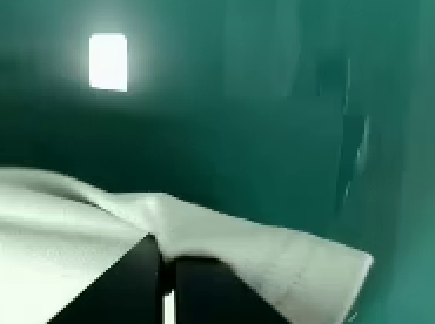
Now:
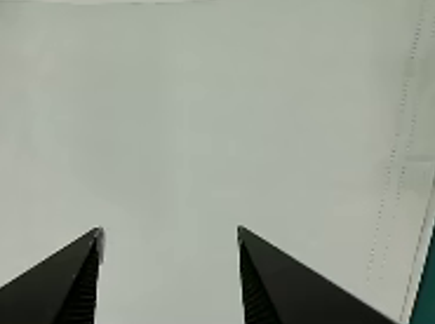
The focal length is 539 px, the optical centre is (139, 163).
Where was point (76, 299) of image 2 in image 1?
on the gripper
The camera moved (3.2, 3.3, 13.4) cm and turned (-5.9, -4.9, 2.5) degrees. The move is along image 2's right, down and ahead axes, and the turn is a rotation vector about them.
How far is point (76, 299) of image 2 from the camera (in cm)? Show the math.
Match in image 1: it moves with the camera, so can't triangulate
Depth ≈ 13.5 cm
